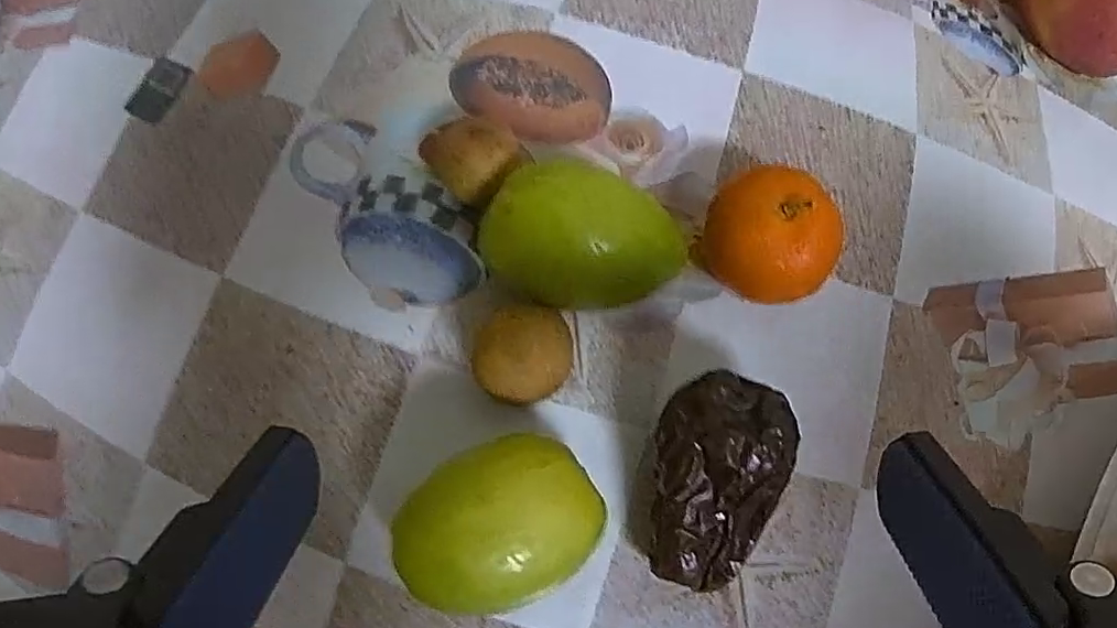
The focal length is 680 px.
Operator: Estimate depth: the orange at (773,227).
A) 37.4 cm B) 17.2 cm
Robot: B
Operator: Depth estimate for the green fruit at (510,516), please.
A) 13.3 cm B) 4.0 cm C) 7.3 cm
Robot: A
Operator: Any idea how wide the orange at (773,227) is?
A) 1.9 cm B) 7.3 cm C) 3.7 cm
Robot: C
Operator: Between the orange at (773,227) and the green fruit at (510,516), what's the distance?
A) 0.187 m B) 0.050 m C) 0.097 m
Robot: C
